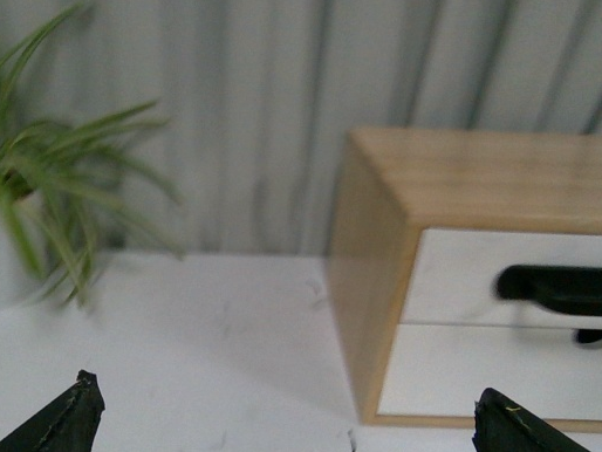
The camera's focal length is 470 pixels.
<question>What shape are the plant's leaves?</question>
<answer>The leaves are long, thin and arching.</answer>
<question>Along the gripper's pointing direction, would the handle seen at (x=554, y=287) lie beyond a 40 centimeters advance?</question>
<answer>No</answer>
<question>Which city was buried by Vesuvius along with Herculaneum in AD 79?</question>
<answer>Pompeii</answer>
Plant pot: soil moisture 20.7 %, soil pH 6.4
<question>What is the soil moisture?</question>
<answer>20.7 %</answer>
<question>What's the sideways correction so the jaws line up with the handle seen at (x=554, y=287)?</question>
<answer>Right 21.3 centimeters</answer>
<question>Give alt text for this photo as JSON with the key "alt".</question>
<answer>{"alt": "A wooden cabinet with white drawers and a leafy green plant on a white surface, in front of a pale curtain"}</answer>
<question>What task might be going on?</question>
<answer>Possibly opening or closing a drawer</answer>
